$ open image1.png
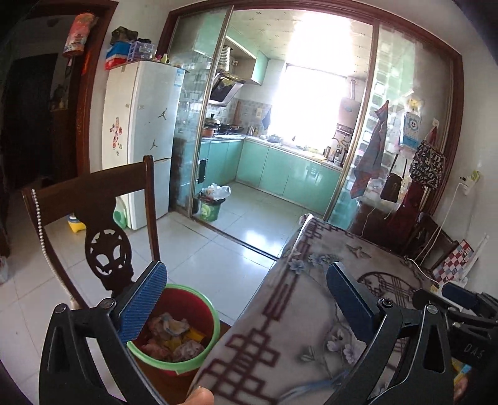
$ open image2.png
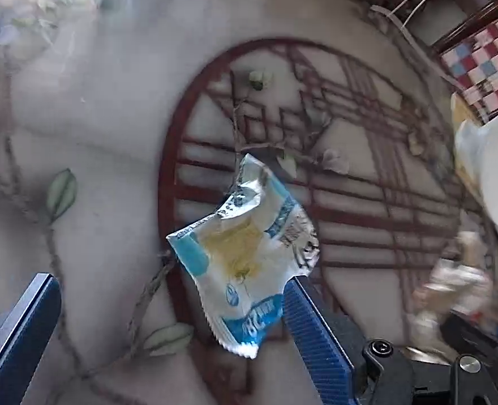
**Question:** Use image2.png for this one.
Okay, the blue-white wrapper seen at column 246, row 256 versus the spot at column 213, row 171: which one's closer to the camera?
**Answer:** The blue-white wrapper seen at column 246, row 256.

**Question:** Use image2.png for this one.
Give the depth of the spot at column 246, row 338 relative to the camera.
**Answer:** 0.6 feet.

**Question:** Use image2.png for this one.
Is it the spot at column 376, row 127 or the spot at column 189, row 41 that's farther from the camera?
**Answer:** The spot at column 376, row 127.

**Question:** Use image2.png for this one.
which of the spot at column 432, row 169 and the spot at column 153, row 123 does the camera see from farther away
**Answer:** The spot at column 432, row 169.

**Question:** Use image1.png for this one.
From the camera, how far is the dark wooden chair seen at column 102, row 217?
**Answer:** 1.4 feet.

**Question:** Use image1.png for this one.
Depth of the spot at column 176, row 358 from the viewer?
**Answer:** 1.3 feet.

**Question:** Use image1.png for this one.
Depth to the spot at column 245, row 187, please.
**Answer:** 9.9 feet.

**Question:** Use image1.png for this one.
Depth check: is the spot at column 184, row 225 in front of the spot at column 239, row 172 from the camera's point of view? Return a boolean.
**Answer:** True

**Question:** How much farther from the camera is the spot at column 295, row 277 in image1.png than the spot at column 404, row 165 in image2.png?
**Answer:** 0.5 feet.

